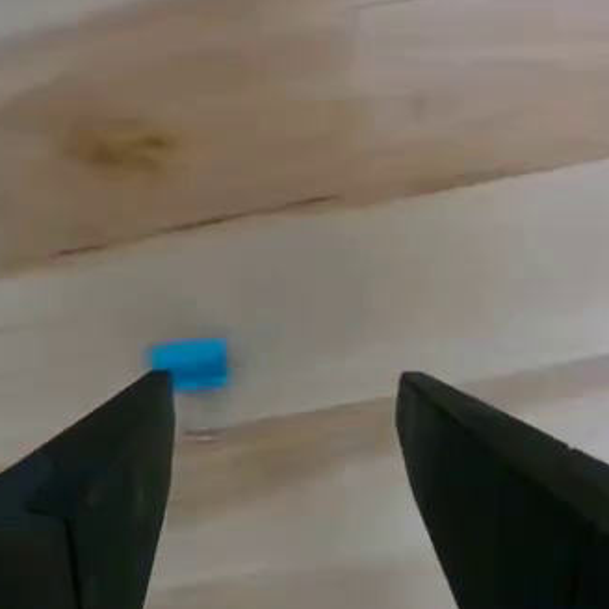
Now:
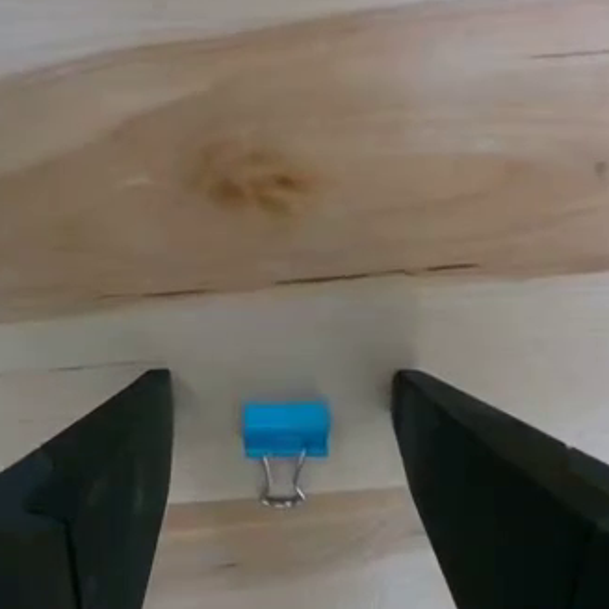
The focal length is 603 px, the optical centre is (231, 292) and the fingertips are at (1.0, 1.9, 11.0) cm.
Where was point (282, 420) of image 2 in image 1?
[186, 356]
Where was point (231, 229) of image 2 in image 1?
[114, 189]
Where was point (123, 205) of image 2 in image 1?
[19, 178]
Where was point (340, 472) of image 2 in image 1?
[248, 404]
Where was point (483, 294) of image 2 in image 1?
[341, 223]
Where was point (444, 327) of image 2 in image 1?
[314, 257]
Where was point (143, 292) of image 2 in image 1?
[50, 252]
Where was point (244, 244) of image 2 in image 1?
[127, 200]
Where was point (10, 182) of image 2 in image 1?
out of view
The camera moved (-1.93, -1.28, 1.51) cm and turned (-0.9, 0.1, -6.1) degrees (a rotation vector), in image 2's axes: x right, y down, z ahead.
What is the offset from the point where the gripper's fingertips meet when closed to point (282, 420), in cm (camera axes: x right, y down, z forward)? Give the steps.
In image 1: (186, 356)
Lens distortion: small
With the camera's turn undone = (186, 356) rotated by (0.9, -0.1, 6.1) degrees = (179, 341)
Disparity in x = 179 − 282 = -103 px
Pixels from centre = 179 − 231 = -52 px
Depth = (focal length × move right − pixels from centre × move ahead) ÷ disparity = (603 × (-1.93) − (-52) × 1.51) ÷ (-103) = (-1163.79 − (-78.52)) ÷ (-103) = -1085.27 ÷ (-103) = 10.5 cm
Right of the camera = (x − centre x) × depth ÷ focal length = (282 − 231) × 10.5 ÷ 603 = 0.9 cm
Down from the camera = (y − centre y) × depth ÷ focal length = (420 − 292) × 10.5 ÷ 603 = 2.2 cm
From the fingertips = (right, down, depth) − fingertips = (0.9, 2.2, 10.5) − (1.0, 1.9, 11.0) = (-0.1, 0.3, -0.5) cm
Between the fingers? yes
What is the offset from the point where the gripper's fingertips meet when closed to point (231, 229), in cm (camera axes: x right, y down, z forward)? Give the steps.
In image 1: (114, 189)
Lens distortion: small
With the camera's turn undone = (114, 189) rotated by (0.9, -0.1, 6.1) degrees = (125, 167)
Disparity in x = 125 − 231 = -106 px
Pixels from centre = 125 − 231 = -106 px
Depth = (focal length × move right − pixels from centre × move ahead) ÷ disparity = (603 × (-1.93) − (-106) × 1.51) ÷ (-106) = (-1163.79 − (-160.06)) ÷ (-106) = -1003.73 ÷ (-106) = 9.5 cm
Right of the camera = (x − centre x) × depth ÷ focal length = (231 − 231) × 9.5 ÷ 603 = 0.0 cm
Down from the camera = (y − centre y) × depth ÷ focal length = (229 − 292) × 9.5 ÷ 603 = -1.0 cm
From the fingertips = (right, down, depth) − fingertips = (0.0, -1.0, 9.5) − (1.0, 1.9, 11.0) = (-1.0, -2.9, -1.5) cm
Between the fingers? no
